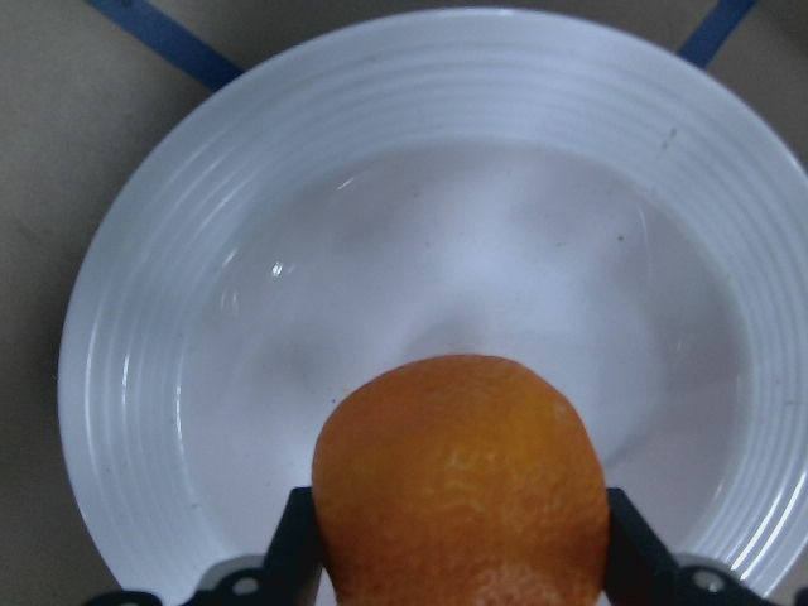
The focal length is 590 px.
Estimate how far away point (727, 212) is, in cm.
15.5
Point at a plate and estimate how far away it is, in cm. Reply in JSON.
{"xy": [523, 186], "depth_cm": 15.9}
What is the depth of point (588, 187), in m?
0.157
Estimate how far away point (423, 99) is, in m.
0.143
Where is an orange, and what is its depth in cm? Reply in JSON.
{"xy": [458, 489], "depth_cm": 12.3}
